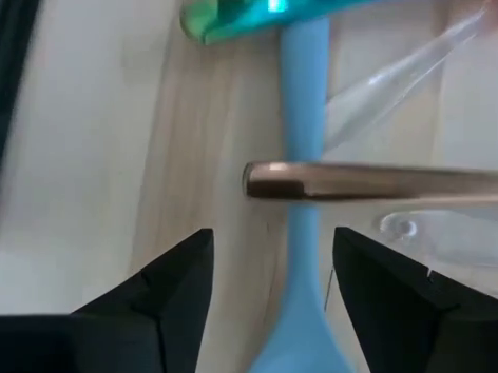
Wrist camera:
The forward offset of the copper stick near (388, 183) from the gripper's fingertips along the gripper's pointing direction is 2.1 centimetres.
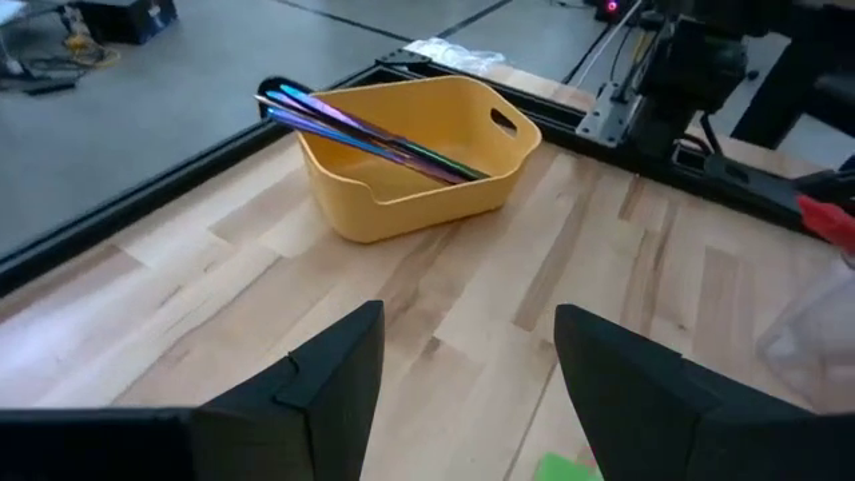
The forward offset of the orange tub near (430, 210) from the gripper's fingertips along the gripper's pointing direction is 26.9 centimetres.
